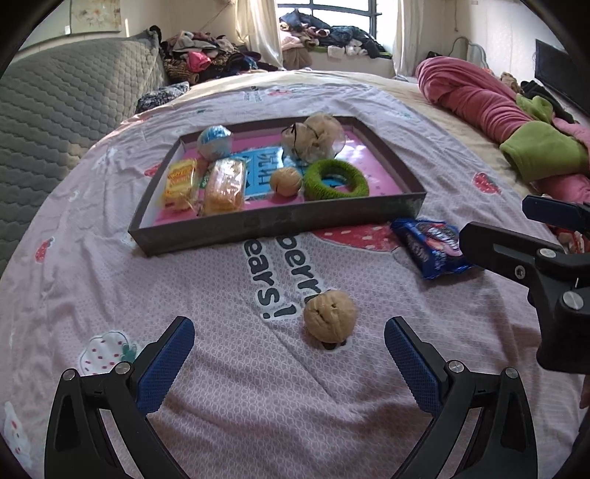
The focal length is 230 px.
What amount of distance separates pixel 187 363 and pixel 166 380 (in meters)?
0.061

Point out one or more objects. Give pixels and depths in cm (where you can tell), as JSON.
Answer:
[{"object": "beige mesh puff", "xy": [313, 138]}, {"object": "shallow dark tray", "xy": [280, 221], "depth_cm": 19.9}, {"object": "loose walnut", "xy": [330, 315], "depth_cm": 13.0}, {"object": "green ring", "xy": [336, 180]}, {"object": "blue ball", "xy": [215, 142], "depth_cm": 25.5}]

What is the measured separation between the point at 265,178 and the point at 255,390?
0.227 m

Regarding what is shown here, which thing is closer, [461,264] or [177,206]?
[461,264]

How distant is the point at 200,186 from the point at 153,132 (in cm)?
35.4

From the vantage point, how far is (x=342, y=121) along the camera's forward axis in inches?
13.38

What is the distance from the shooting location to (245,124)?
1.081 ft

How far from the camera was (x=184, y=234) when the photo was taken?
193 millimetres

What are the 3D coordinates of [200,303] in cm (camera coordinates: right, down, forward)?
(-7.0, 3.9, 16.4)

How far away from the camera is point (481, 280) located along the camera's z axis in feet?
0.485

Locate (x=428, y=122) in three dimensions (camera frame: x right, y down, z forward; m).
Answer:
(0.336, -0.317, 0.417)

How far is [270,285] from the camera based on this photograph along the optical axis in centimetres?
17.6

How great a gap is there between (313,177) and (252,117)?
0.938 feet

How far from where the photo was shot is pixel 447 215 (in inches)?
8.27

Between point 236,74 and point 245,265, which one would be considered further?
point 236,74

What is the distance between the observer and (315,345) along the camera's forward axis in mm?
137

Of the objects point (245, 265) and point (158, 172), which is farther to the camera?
point (158, 172)

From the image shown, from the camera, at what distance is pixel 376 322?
142 millimetres
